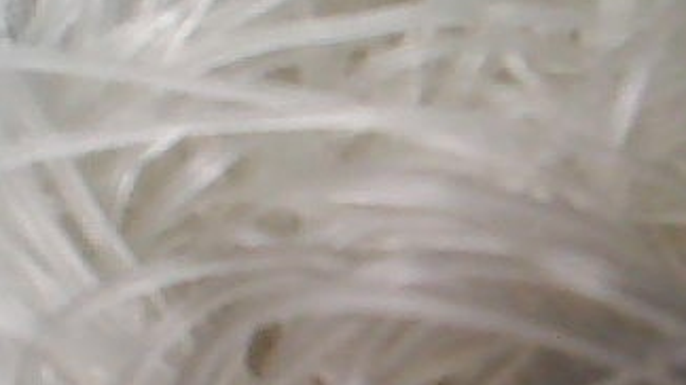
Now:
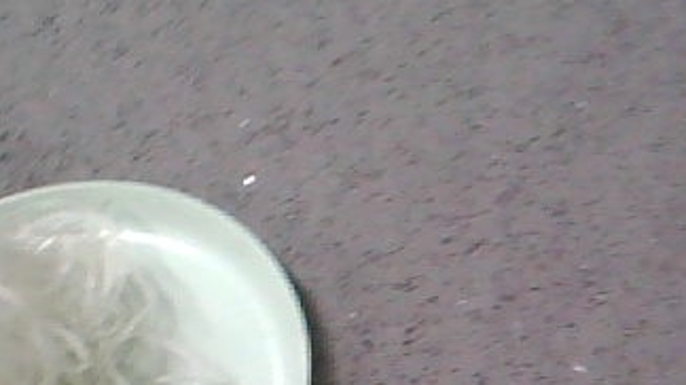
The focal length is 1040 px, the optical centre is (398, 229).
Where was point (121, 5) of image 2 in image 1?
out of view
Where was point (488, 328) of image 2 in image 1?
out of view
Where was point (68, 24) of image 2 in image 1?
out of view
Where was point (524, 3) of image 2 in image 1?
out of view
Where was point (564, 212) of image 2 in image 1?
out of view
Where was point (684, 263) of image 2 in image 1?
out of view
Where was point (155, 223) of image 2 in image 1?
out of view
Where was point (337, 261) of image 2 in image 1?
out of view
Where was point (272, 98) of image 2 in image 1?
out of view
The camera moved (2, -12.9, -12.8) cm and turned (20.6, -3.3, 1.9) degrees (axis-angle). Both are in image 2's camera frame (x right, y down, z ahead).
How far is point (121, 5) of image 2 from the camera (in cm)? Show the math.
Same point in image 1: out of view, so can't triangulate
Estimated depth ≈ 51.5 cm
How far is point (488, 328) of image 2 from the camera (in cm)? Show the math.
Same point in image 1: out of view, so can't triangulate
Estimated depth ≈ 41.4 cm
